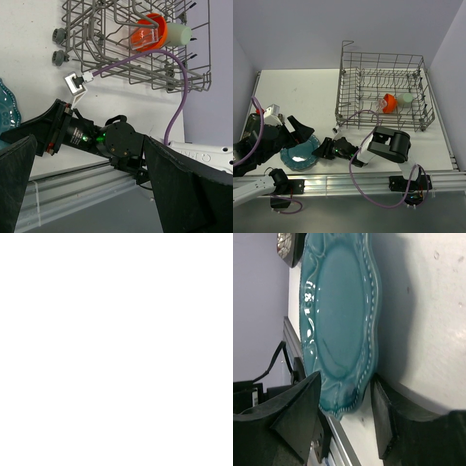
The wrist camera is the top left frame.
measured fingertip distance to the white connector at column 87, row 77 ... 22cm
